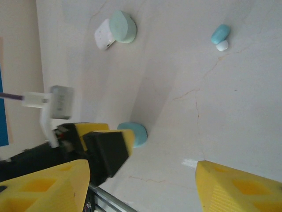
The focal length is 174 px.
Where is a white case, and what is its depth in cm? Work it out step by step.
Location: (102, 35)
Opposite edges: (100, 25), (107, 48)
Size in the image = sqrt((107 - 100)^2 + (48 - 25)^2) = 24 px
Physical size: about 4.5 cm
Distance from the camera = focal length * physical size / size in the image = 174 * 4.5 / 24 = 32.6 cm
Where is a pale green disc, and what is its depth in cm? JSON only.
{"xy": [123, 26], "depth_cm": 28.2}
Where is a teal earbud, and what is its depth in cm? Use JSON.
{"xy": [220, 33], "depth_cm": 18.7}
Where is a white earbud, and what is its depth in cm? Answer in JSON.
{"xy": [222, 45], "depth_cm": 19.2}
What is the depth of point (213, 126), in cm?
21.5
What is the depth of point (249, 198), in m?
0.057
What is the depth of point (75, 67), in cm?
47.5
